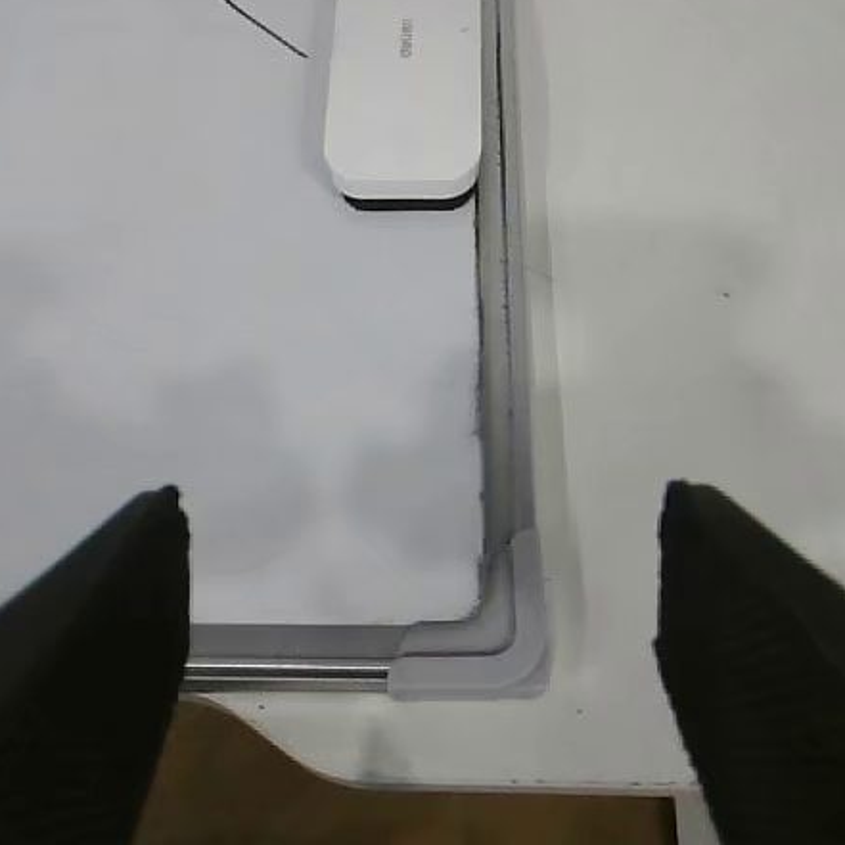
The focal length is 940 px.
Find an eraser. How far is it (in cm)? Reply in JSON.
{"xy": [407, 77], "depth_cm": 38.5}
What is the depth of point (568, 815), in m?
0.275
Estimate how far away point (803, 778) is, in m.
0.080
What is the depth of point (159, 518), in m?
0.107
